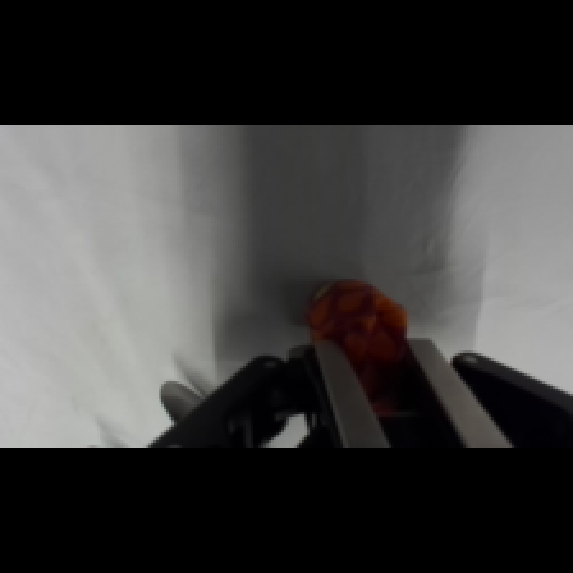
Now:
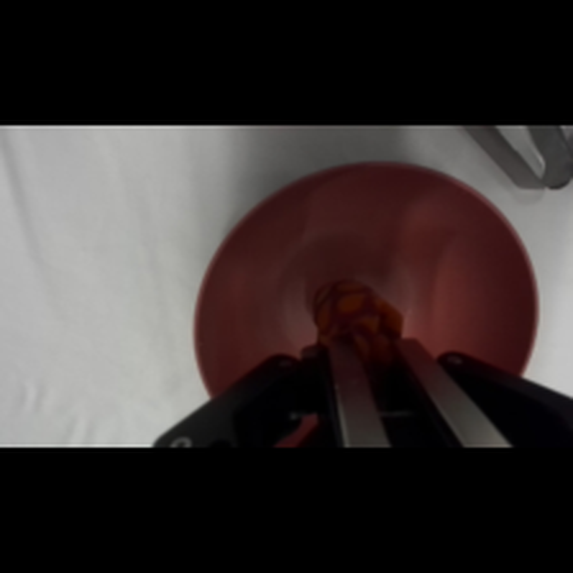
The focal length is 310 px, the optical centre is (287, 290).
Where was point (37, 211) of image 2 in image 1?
out of view
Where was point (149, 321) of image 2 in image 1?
out of view
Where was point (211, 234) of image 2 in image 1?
out of view
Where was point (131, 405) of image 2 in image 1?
out of view
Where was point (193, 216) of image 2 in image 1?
out of view
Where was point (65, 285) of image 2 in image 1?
out of view
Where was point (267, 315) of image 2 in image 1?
out of view
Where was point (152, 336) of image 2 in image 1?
out of view
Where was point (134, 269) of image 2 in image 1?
out of view
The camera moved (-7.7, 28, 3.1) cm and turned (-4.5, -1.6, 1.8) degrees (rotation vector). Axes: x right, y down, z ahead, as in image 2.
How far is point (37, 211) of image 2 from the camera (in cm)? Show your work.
In image 1: out of view, so can't triangulate
Depth by eye ≈ 19.6 cm
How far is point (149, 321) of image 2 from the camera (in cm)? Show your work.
In image 1: out of view, so can't triangulate
Depth by eye ≈ 21.8 cm
